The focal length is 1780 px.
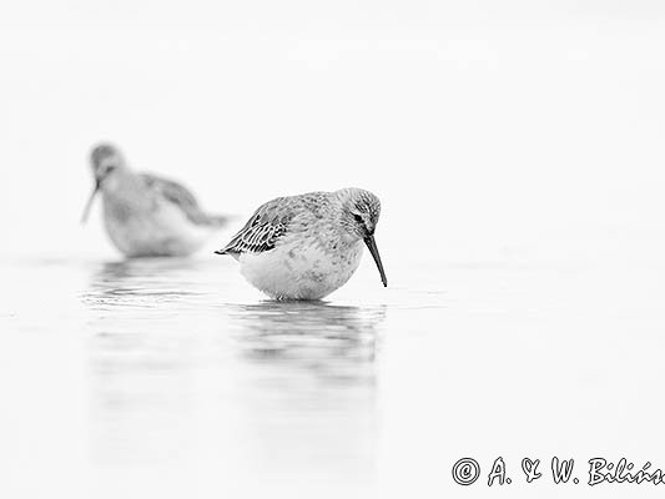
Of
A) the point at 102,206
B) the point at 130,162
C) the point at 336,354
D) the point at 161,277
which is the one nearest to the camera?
the point at 336,354

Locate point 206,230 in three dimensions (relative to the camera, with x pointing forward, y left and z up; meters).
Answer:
(15.49, 1.09, 0.17)

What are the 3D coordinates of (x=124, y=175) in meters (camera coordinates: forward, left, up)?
(15.71, 1.84, 0.65)

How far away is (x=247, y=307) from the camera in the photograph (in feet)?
34.1

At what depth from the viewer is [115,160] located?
15829 mm

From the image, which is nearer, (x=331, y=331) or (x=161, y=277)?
(x=331, y=331)

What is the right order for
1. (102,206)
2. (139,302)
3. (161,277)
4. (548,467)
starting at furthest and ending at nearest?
(102,206) → (161,277) → (139,302) → (548,467)

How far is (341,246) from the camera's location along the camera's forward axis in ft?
34.8

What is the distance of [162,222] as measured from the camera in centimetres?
1511

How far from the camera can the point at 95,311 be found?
10047 mm

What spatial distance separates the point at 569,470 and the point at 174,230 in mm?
9053

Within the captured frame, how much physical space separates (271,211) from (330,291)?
2.61 feet

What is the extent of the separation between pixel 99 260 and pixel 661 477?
340 inches

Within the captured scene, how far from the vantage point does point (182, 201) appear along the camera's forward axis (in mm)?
15758

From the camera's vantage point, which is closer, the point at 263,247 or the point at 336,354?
the point at 336,354

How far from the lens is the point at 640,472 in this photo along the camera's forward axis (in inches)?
249

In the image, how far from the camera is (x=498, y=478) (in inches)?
249

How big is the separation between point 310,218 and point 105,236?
6370mm

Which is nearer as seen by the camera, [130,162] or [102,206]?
[102,206]

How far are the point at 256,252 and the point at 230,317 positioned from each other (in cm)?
113

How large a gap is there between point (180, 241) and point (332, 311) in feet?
16.1

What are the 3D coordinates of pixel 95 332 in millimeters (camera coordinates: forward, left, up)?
(9157, 1217, -426)

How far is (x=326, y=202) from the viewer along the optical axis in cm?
1088
